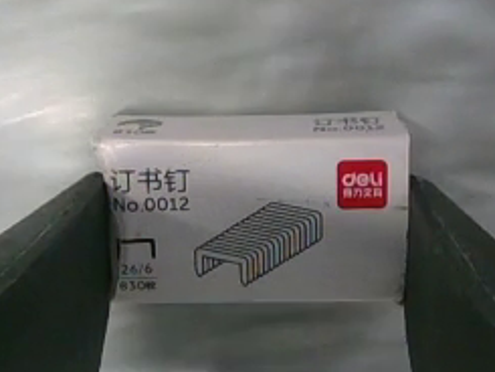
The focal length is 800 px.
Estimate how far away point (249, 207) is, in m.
0.137
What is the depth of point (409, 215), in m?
0.135
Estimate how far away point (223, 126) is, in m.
0.143
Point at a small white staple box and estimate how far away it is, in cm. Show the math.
Location: (245, 207)
Edges: (253, 115), (255, 299)
Size in the image = √((255 − 253)² + (299 − 115)²) = 184 px
Physical size ≈ 3.2 cm
Depth = focal length × physical size ÷ size in the image = 800 × 3.2 ÷ 184 = 13.9 cm
